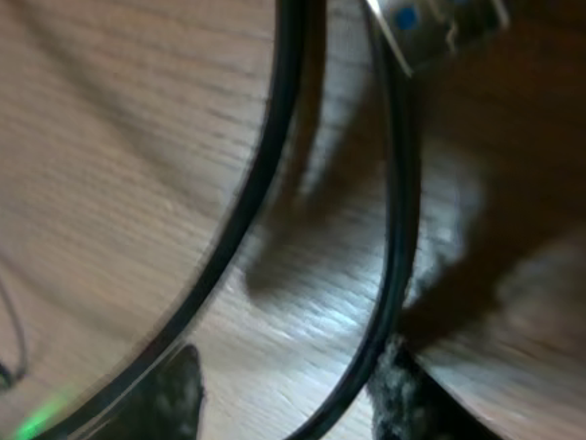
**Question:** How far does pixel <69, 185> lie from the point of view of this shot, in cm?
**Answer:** 11.1 cm.

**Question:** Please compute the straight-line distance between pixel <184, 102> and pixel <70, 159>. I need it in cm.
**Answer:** 4.1 cm.

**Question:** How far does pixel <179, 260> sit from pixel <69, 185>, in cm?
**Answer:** 3.5 cm.

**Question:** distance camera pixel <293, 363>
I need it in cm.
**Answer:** 11.0 cm.

